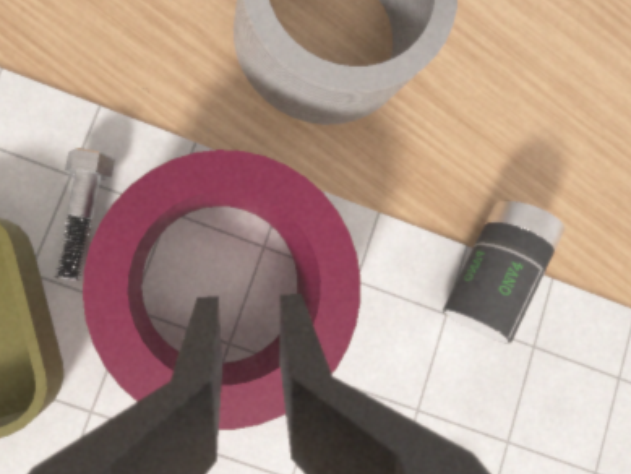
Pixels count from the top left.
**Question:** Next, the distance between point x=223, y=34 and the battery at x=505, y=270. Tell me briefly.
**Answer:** Around 18.0 cm.

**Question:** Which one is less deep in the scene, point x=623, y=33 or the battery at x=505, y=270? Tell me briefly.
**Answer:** Closer: the battery at x=505, y=270

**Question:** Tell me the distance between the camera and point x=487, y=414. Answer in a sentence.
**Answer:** It's roughly 26.2 cm from the lens.

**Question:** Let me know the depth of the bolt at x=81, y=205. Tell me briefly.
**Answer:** Looks like 20.7 cm.

